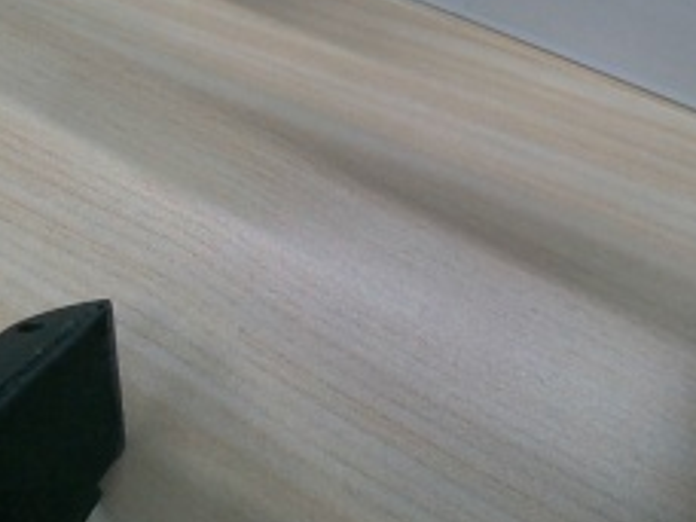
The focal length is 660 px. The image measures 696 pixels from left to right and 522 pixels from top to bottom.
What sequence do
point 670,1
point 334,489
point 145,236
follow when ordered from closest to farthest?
point 334,489 < point 145,236 < point 670,1

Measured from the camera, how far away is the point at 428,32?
0.14m

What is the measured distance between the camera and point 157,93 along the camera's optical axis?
0.13 metres

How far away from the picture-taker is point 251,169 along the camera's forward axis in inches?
4.81

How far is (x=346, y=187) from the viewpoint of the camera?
120mm

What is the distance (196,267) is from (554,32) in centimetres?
8.6

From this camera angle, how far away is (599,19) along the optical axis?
0.446ft

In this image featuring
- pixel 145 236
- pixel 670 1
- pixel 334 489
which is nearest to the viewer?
pixel 334 489

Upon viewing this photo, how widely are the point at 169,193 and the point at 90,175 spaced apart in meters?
0.02

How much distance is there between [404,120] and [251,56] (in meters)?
0.03

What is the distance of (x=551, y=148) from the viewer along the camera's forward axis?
12.2 centimetres

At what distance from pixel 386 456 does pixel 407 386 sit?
1.1 centimetres

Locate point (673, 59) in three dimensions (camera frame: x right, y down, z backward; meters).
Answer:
(0.065, -0.040, -0.131)

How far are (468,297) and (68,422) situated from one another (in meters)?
0.06

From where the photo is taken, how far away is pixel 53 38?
0.14 m

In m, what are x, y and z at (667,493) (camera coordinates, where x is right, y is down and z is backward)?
(0.047, 0.034, -0.094)

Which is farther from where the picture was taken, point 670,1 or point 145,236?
point 670,1

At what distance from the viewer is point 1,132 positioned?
0.13 meters

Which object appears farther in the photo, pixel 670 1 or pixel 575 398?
pixel 670 1

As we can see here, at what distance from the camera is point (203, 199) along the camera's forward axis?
12.0 cm

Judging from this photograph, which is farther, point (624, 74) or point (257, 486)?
point (624, 74)

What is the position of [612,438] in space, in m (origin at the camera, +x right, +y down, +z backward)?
(0.040, 0.027, -0.098)

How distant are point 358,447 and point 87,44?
0.10 meters
